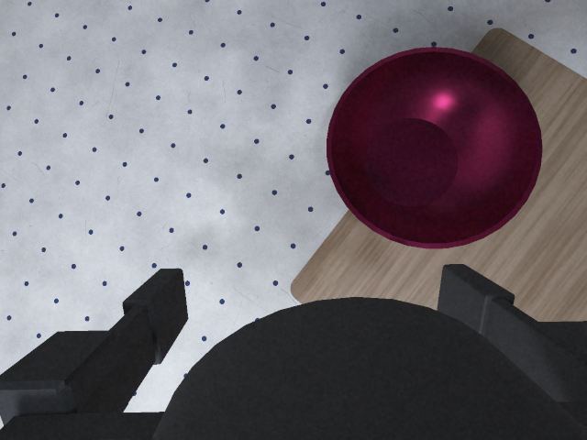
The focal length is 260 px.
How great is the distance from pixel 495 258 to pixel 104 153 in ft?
1.010

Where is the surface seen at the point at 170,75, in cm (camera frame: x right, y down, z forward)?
(-10.1, -11.8, 21.5)

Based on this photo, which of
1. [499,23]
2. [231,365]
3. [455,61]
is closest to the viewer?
[231,365]

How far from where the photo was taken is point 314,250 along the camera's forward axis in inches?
7.61

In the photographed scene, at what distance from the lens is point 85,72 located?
0.222 m

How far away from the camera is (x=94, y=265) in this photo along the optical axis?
20.8 cm

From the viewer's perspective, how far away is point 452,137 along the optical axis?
0.185 m

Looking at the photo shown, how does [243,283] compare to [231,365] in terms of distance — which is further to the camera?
[243,283]

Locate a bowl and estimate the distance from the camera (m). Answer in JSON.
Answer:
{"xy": [434, 148], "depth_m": 0.186}

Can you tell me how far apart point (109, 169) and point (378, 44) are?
0.235 metres

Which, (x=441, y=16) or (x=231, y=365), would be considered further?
(x=441, y=16)

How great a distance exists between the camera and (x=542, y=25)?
0.191m

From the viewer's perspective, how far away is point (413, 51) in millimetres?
159

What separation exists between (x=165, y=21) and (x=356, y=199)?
0.218 metres

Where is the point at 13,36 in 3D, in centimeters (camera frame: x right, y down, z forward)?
(-24.8, -16.2, 23.1)

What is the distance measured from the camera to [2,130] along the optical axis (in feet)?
0.738

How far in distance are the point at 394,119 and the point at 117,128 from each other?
0.219 meters

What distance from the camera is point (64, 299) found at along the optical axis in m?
0.208
